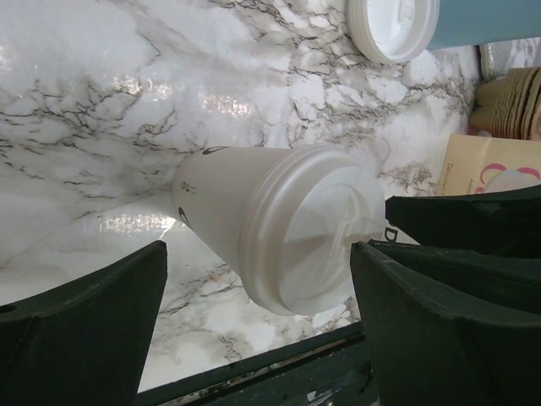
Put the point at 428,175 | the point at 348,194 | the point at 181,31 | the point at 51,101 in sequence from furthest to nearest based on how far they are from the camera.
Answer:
the point at 428,175 → the point at 181,31 → the point at 51,101 → the point at 348,194

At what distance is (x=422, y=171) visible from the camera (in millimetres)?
456

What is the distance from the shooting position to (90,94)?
0.625 ft

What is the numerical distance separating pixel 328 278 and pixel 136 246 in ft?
0.457

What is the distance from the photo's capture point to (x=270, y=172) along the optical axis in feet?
0.481

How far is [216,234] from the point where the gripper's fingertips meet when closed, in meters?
0.032

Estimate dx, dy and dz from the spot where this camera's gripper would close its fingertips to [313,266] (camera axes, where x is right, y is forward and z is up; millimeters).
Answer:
(25, 4, -8)

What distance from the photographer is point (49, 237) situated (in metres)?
0.194

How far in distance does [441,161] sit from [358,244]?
0.415 m

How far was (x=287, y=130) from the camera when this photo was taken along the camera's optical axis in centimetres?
28.9

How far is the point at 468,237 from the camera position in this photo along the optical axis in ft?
0.633

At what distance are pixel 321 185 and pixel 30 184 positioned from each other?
0.161m

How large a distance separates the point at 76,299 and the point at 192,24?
7.71 inches

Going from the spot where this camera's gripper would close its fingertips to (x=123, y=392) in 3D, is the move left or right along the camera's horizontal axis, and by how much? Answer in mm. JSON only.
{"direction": "left", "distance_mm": 42}

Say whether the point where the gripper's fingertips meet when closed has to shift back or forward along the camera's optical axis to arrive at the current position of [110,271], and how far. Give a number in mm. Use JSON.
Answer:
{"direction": "back", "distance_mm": 43}

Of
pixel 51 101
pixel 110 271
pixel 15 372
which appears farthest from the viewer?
pixel 51 101

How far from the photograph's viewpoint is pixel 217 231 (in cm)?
16.9

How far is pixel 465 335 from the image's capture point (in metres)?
0.061

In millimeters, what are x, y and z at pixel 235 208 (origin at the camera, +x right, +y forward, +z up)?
(-17, 154, -1)

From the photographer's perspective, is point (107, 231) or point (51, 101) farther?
point (107, 231)

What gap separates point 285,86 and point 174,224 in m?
0.144

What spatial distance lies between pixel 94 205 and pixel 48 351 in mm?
153

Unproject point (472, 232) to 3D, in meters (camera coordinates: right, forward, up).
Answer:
(0.116, 0.191, -0.015)

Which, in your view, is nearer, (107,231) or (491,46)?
(107,231)

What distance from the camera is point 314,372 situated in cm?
41.0

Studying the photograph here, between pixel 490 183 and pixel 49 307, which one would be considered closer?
pixel 49 307

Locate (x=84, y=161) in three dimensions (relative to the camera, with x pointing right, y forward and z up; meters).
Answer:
(-0.113, 0.196, 0.027)
